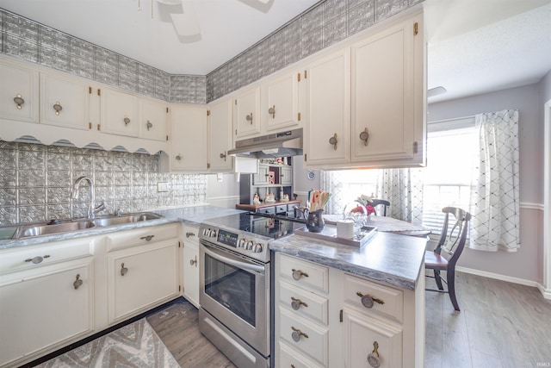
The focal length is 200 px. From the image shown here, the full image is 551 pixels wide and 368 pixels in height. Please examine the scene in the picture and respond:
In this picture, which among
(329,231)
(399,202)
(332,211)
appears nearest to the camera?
(329,231)

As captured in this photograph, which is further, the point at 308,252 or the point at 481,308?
the point at 481,308

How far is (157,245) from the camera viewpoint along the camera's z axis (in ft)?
6.61

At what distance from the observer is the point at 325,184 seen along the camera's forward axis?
14.4 feet

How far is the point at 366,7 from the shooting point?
1.32 meters

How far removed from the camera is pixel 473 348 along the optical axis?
170 centimetres

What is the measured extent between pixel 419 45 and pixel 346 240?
117cm

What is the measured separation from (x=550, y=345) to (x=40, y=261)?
406cm

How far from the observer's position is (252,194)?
393cm

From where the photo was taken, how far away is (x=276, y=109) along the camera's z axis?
1771 millimetres

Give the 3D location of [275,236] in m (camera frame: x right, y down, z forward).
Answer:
(0.00, 0.36, 1.39)

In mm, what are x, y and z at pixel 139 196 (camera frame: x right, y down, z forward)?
(-1611, 153, 2416)

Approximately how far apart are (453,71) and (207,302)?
3.62 metres

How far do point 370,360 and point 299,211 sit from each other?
144 centimetres

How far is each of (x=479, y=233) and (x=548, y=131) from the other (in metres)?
1.49

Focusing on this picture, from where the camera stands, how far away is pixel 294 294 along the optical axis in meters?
1.21

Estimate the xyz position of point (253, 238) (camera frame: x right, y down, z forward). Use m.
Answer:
(-0.15, 0.38, 1.42)

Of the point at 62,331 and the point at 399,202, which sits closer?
the point at 62,331

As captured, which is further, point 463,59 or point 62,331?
point 463,59

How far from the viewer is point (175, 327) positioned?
74.4 inches

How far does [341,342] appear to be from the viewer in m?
1.04

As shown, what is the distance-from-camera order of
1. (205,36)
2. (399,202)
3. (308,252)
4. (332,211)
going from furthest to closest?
(332,211) > (399,202) > (205,36) > (308,252)

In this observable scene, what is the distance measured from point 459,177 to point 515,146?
29.1 inches
